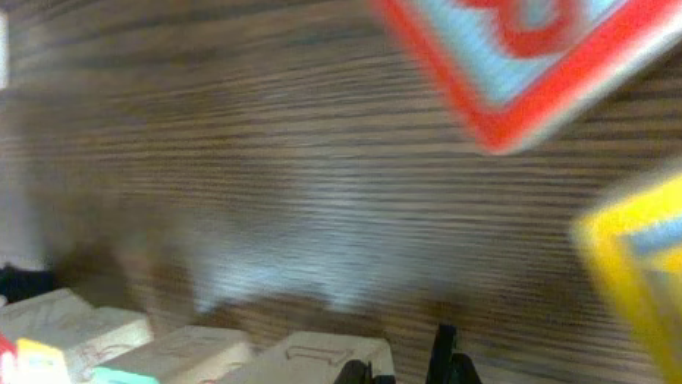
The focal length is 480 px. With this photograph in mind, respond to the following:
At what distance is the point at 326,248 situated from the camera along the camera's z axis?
4.72 inches

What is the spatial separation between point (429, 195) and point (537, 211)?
23 mm

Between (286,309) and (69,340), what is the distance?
0.08 meters

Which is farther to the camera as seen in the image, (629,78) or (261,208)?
(261,208)

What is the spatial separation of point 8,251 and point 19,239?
16 mm

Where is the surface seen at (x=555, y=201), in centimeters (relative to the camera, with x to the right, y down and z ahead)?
(4.0, 0.2, 8.6)

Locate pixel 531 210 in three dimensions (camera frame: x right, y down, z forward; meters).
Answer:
(0.037, 0.004, 0.089)

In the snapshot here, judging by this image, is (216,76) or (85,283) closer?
(216,76)

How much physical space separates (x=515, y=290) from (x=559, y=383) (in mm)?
20

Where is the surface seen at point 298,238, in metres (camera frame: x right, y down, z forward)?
(-0.011, 0.012, 0.125)

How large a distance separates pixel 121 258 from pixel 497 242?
0.14 metres

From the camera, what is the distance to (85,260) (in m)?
0.19

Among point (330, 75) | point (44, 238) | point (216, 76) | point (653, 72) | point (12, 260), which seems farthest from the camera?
point (12, 260)

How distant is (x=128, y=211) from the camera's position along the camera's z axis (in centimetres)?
16.8

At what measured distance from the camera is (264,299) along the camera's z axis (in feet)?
0.45

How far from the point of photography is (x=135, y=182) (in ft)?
0.54

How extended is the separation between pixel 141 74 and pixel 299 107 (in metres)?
0.06

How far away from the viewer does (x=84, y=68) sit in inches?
6.69

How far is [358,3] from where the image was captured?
0.342 feet

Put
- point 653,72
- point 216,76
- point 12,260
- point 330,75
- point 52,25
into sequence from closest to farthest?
point 653,72
point 330,75
point 216,76
point 52,25
point 12,260

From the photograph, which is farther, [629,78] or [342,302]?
[342,302]

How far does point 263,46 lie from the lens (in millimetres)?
122

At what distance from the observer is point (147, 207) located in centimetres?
16.2
